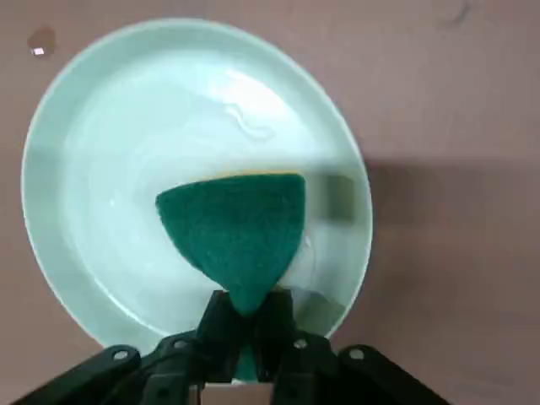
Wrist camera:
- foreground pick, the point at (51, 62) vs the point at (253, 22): the point at (253, 22)
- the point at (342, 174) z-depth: 147 mm
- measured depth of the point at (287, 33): 151 mm
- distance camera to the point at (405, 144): 151 mm
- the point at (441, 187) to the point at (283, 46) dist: 99 mm
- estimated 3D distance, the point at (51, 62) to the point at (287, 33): 130 mm
